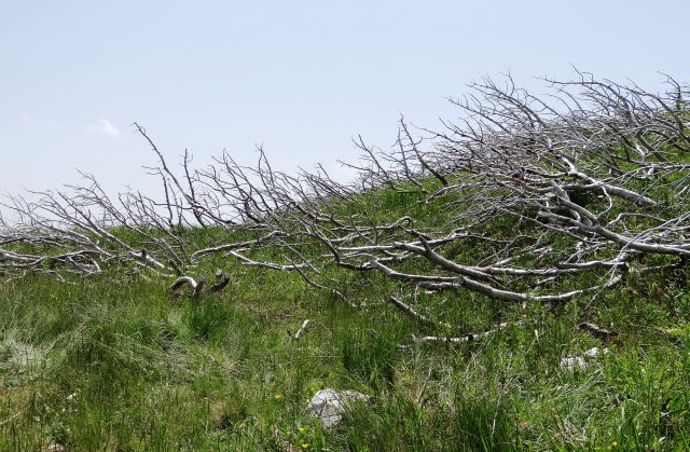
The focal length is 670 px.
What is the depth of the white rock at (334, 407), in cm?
360.5
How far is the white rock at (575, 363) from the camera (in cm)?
376.2
